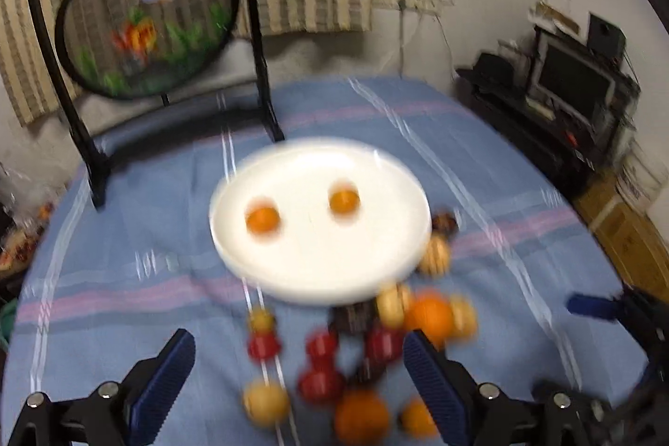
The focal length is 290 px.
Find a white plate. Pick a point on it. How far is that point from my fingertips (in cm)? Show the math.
Where the fingertips would meet: at (296, 327), depth ≈ 13.1 cm
White plate: at (320, 258), depth ≈ 31.0 cm
Ahead = object depth − fingertip depth = 31.0 − 13.1 = 17.9 cm
Right of the fingertips ≈ 2.5 cm
Down from the fingertips ≈ -2.8 cm
Straight-line distance = √(ahead² + right² + down²) = √(17.9² + 2.5² + (-2.8)²) = 18.3 cm
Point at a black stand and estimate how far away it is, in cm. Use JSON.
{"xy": [101, 165], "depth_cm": 42.9}
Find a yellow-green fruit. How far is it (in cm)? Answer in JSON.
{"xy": [265, 402], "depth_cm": 19.9}
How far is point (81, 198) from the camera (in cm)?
42.5
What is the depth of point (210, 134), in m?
0.51
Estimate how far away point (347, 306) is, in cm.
25.6
